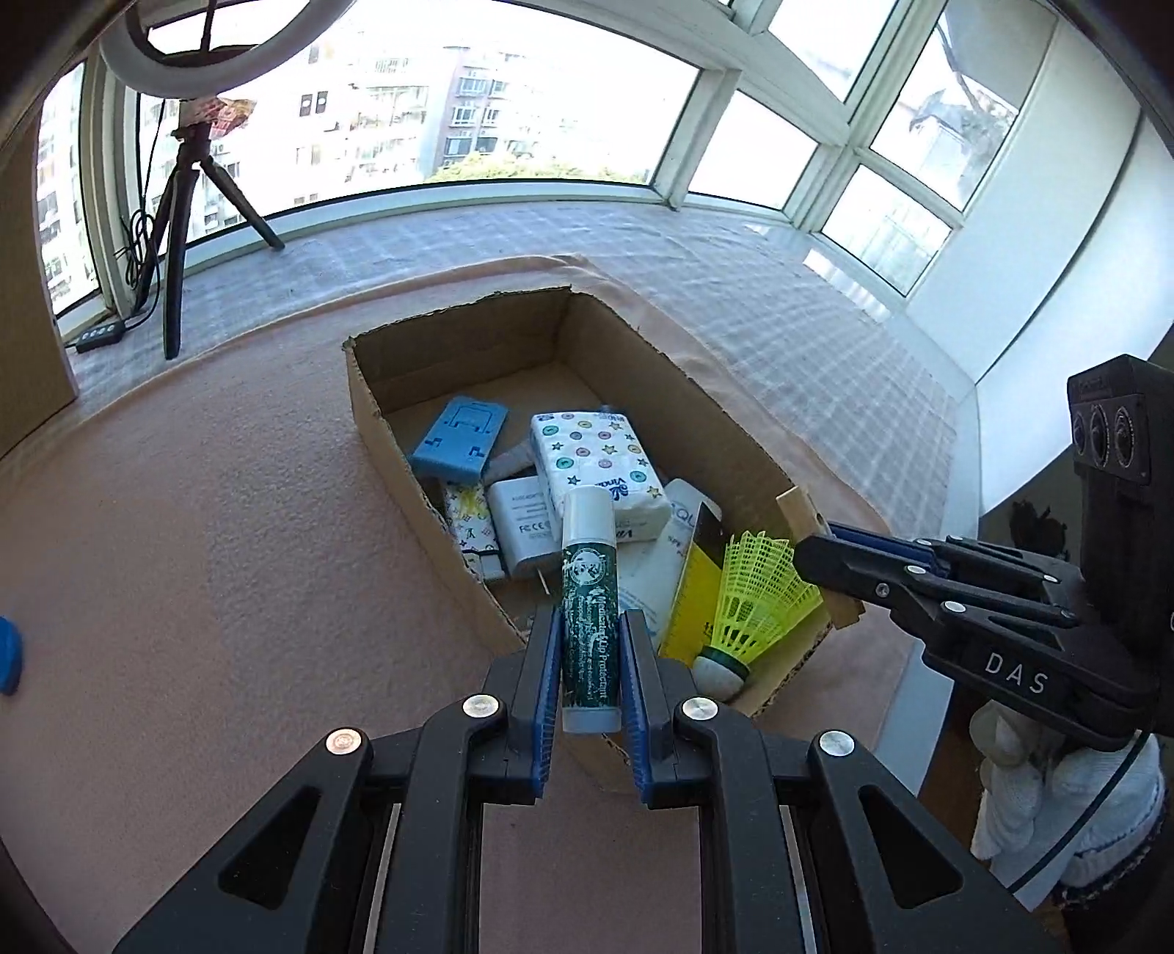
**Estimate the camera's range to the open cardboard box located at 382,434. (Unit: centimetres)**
19 centimetres

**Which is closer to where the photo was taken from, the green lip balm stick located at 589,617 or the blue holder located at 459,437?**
the green lip balm stick

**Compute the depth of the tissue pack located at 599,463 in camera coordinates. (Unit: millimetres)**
212 millimetres

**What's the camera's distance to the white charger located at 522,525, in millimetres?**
214 millimetres

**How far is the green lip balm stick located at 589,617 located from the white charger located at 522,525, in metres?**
0.11 metres

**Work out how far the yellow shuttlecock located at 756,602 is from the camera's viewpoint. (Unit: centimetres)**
20 centimetres

